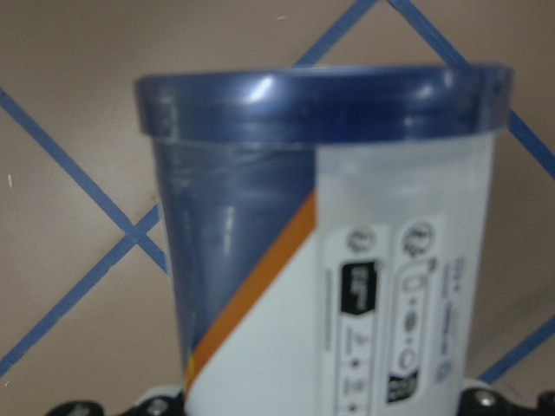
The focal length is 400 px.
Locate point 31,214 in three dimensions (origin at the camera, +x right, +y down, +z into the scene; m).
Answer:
(-0.183, 0.004, 0.298)

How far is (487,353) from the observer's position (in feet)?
0.920

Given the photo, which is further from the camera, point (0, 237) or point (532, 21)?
point (0, 237)

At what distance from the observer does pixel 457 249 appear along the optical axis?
0.532 ft

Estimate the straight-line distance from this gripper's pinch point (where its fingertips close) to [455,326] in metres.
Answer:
0.064

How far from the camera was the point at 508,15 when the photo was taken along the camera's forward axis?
0.255 meters

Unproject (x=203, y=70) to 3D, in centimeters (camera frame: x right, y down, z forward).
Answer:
(-5.2, -9.5, 27.6)

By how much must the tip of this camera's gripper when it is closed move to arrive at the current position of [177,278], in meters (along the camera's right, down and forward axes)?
(-0.053, -0.030, 0.001)

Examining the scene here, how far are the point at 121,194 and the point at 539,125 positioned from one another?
0.288 meters

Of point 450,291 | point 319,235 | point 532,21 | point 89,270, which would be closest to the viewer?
point 319,235

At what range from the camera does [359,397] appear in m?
0.096

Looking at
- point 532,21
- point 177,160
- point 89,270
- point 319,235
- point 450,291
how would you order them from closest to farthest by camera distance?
point 319,235 → point 177,160 → point 450,291 → point 532,21 → point 89,270

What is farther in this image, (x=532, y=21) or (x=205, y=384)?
(x=532, y=21)

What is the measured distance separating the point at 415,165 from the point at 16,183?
0.968 ft

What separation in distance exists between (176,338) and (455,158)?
0.240 meters

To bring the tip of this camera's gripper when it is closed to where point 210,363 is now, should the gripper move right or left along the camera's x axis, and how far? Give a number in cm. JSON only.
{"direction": "left", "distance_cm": 3.0}

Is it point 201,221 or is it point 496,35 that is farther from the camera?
point 496,35

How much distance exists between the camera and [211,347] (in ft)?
0.346

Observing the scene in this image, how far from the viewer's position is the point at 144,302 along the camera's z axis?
11.74 inches

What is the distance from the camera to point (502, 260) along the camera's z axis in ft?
0.894

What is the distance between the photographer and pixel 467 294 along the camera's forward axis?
0.168 metres

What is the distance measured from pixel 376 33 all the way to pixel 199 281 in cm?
21.8

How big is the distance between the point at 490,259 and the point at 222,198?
0.235 m

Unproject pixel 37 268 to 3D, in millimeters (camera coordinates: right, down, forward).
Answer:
(-182, 44, 303)

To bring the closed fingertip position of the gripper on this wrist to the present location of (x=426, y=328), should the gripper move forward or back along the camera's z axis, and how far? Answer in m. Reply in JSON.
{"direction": "back", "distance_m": 0.041}

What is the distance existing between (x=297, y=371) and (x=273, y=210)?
0.037 m

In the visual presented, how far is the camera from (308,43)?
268 mm
